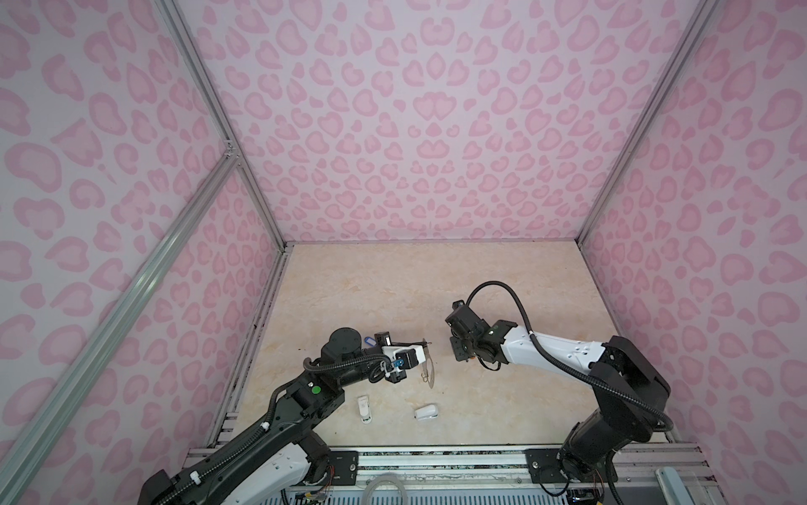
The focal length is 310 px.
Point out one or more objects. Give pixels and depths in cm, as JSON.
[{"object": "aluminium diagonal frame bar", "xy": [146, 270], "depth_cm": 63.7}, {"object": "aluminium corner frame post", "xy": [705, 7], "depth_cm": 69.2}, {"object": "aluminium base rail", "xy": [426, 467], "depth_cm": 76.3}, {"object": "aluminium frame post", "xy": [191, 49], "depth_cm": 74.0}]
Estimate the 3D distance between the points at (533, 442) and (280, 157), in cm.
108.0
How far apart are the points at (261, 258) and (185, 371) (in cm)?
46.3
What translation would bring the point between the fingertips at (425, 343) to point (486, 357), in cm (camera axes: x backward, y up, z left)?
5.0, -1.8, -12.5
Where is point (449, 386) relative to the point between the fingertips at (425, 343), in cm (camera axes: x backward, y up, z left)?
-18.2, -16.5, -7.5
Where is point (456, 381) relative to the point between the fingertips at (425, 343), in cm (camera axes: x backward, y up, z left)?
-19.3, -15.5, -9.4
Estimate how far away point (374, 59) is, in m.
0.798
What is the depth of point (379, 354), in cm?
62.6
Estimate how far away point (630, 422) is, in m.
0.455
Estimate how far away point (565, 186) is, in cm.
107.8
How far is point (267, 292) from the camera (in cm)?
113.5
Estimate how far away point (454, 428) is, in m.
0.810
